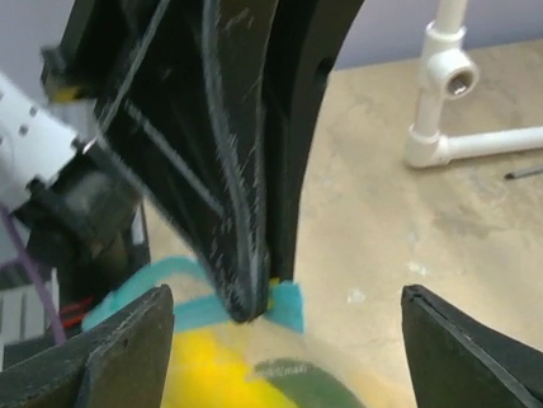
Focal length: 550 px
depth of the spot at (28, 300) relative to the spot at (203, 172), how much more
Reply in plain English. The spot at (28, 300) is farther by 33.7 centimeters.
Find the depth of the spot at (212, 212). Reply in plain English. 17.4 centimeters.
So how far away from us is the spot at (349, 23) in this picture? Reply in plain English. 15.8 centimeters, roughly.
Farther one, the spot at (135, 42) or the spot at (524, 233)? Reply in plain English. The spot at (524, 233) is further.
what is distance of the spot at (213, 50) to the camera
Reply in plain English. Looks like 13.7 centimeters.
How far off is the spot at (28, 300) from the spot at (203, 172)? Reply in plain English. That's roughly 40.3 centimeters.
